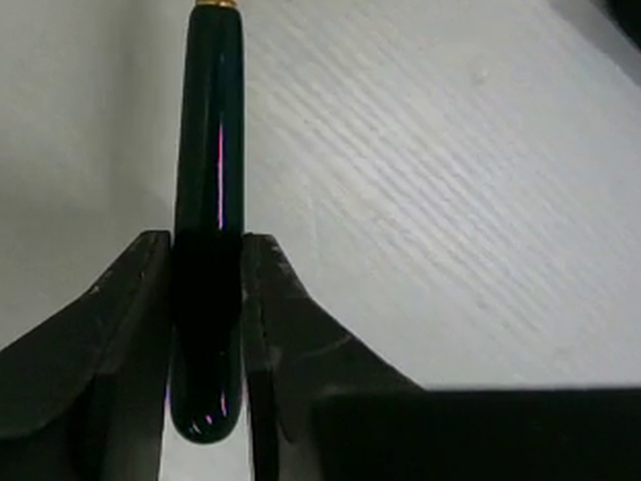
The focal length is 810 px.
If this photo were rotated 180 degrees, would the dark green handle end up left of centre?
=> No.
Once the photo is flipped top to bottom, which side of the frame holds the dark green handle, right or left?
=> Left.
